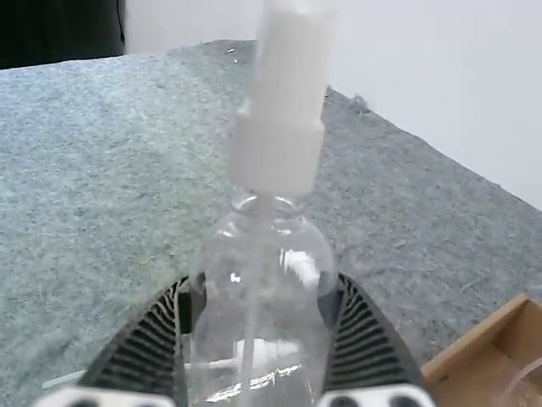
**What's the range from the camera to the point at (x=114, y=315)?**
The depth is 246 millimetres.

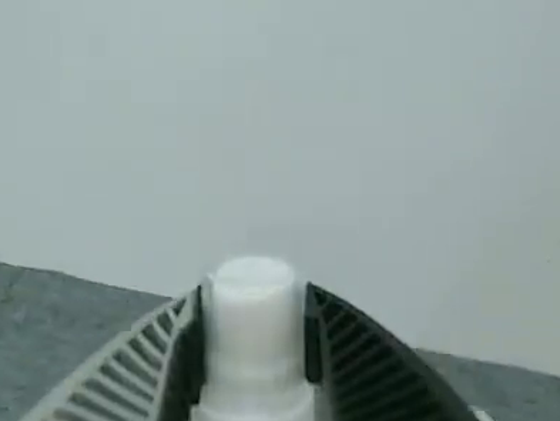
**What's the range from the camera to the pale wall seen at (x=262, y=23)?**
The depth is 430 millimetres.

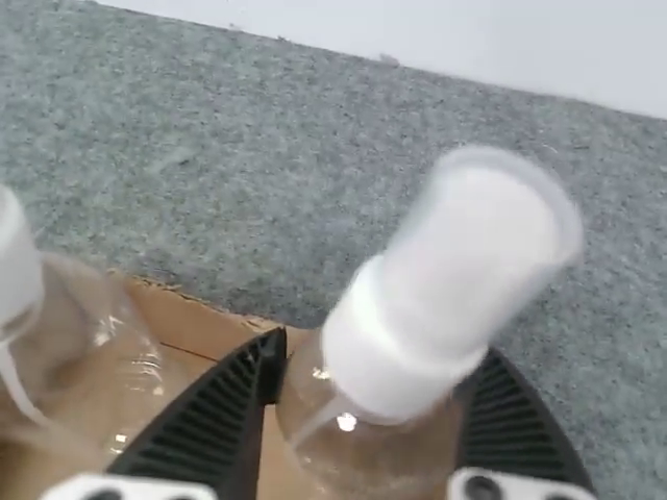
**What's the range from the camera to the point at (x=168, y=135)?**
The depth is 280 millimetres.

